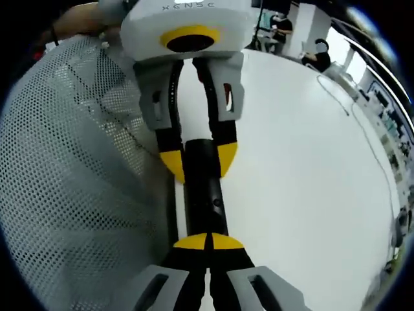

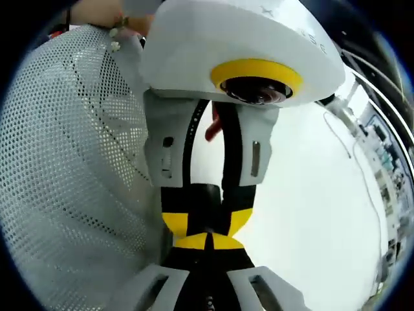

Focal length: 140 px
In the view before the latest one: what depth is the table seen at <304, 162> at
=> The camera is separated from the table seen at <304, 162> by 18.1 cm.
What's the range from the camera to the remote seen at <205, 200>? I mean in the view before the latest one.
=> The scene depth at the remote seen at <205, 200> is 14.5 cm.
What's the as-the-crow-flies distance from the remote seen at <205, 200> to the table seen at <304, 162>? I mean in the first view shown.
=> The estimated distance from the table seen at <304, 162> to the remote seen at <205, 200> is 16.8 cm.
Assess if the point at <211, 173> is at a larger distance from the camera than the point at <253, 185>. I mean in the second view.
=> Yes.
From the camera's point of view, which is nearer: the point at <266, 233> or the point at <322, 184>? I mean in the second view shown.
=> Depth-wise, of the point at <266, 233> and the point at <322, 184>, the nearer is the point at <266, 233>.
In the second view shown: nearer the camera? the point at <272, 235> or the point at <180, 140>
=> Comparing how far the point at <272, 235> and the point at <180, 140> are from the camera, the nearer is the point at <180, 140>.
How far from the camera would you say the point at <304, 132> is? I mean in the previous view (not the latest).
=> The camera sees the point at <304, 132> at a depth of 21.4 cm.
